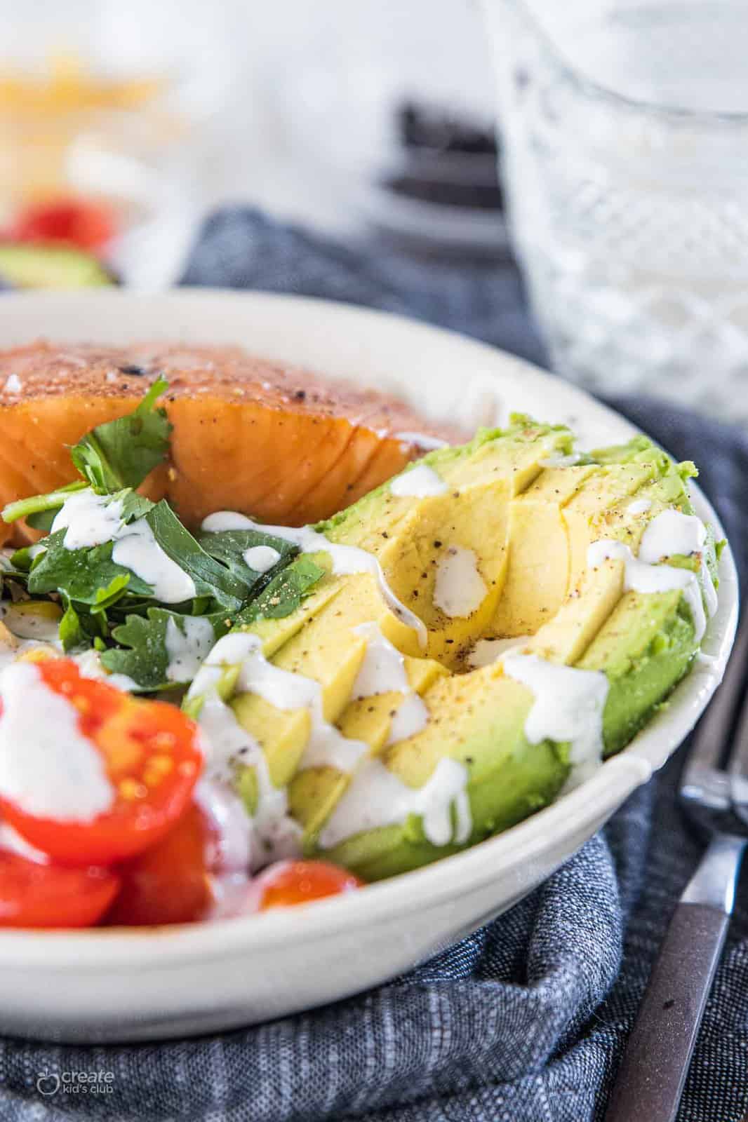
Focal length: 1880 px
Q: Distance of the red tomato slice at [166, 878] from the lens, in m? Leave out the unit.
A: 0.32
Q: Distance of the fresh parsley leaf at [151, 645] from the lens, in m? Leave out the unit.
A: 0.37
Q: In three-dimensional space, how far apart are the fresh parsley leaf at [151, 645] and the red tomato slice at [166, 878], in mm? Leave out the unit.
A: 59
